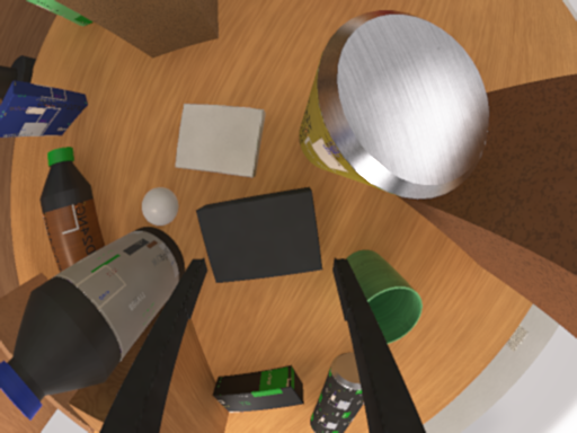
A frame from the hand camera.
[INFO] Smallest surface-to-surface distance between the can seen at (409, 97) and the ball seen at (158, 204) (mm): 106
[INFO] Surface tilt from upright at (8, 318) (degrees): 0
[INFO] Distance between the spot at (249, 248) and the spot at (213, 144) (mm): 81
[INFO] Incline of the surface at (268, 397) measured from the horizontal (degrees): 0
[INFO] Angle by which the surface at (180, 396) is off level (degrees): 90
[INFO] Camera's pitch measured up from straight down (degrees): 14
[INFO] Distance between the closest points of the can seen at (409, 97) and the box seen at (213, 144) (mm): 28
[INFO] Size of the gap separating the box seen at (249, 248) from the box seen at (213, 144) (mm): 15
